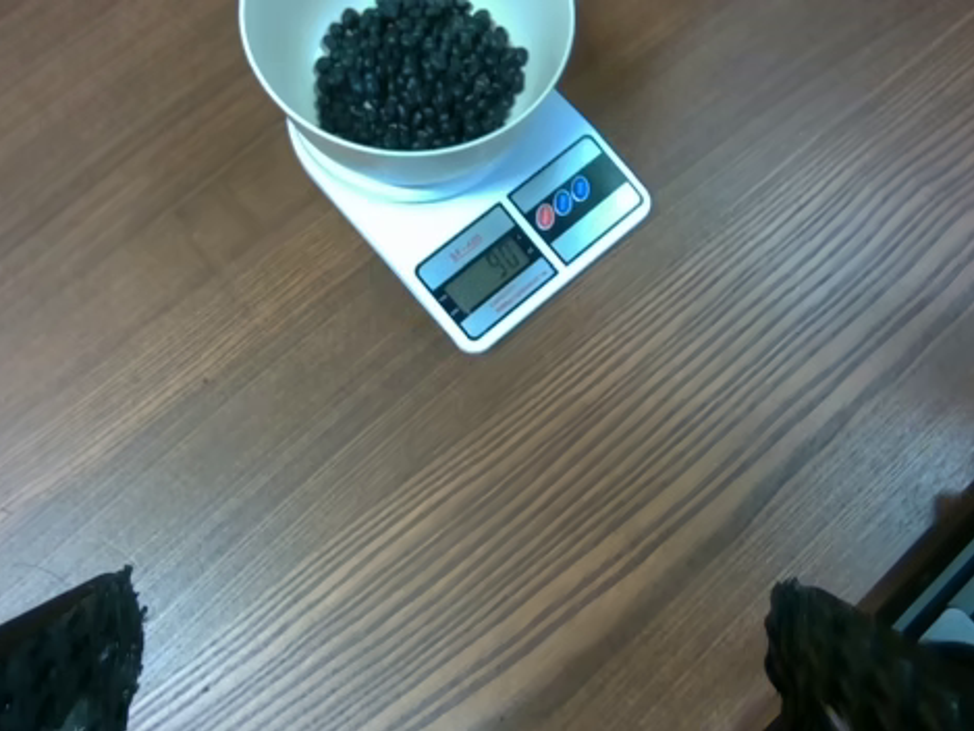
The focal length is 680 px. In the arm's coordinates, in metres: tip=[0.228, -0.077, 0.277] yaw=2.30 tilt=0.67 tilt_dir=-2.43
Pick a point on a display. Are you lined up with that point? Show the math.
Display: at (501, 260)
Spot straight below the gripper: (460, 547)
Gap right in the image ≈ 0.023 m
Gap up in the image ≈ 0.163 m
Image right, in the arm's axes = (cos(yaw), sin(yaw)) = (cos(2.30), sin(2.30)) = (-0.666, 0.746)
Image up, in the arm's axes = (-sin(yaw), cos(yaw)) = (-0.746, -0.666)
Move = gap right × image right + gap up × image up = 0.023 × (-0.666, 0.746) + 0.163 × (-0.746, -0.666) = (-0.137, -0.091) m
Target = tip + move = (0.228, -0.077) + (-0.137, -0.091) = (0.091, -0.168) m
Distance to move = √((-0.137)² + (-0.091)²) = 0.164 m
Lined up (within 0.02 m)? 0.164 ≥ 0.02, so no
